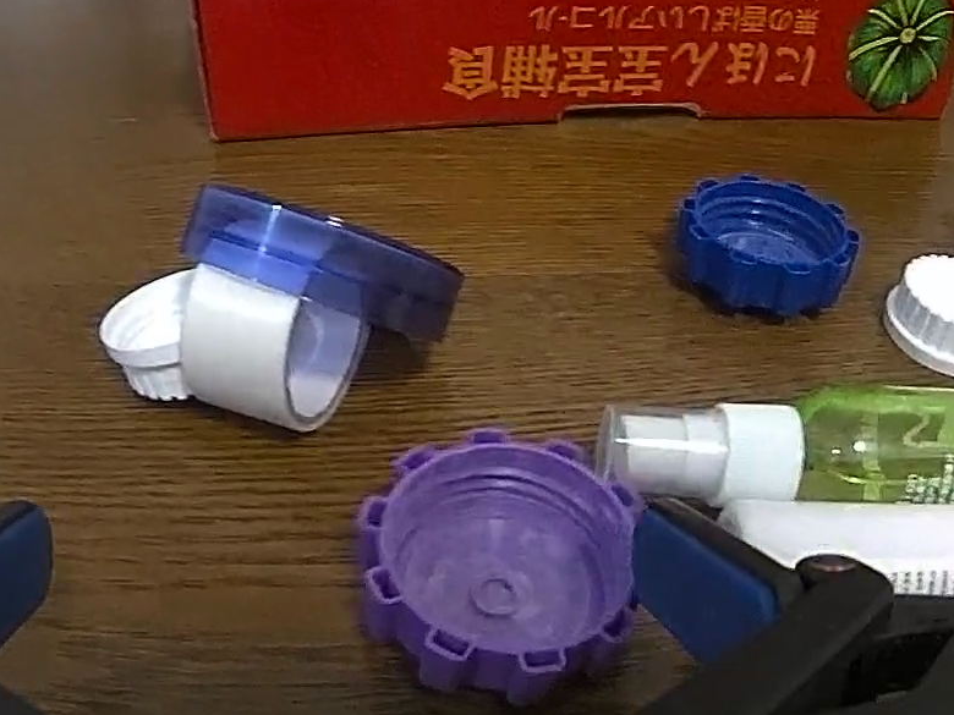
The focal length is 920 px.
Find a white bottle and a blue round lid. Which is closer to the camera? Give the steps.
White bottle: at (914, 545), depth ~ 13.7 cm
Blue round lid: at (339, 264), depth ~ 18.9 cm
Depths: 13.7 < 18.9
Answer: white bottle
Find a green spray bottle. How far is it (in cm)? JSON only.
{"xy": [902, 447], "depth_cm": 15.8}
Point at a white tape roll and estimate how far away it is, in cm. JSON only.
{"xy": [272, 362], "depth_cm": 18.6}
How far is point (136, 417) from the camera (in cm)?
21.6
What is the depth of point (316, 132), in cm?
33.5
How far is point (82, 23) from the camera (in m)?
0.467
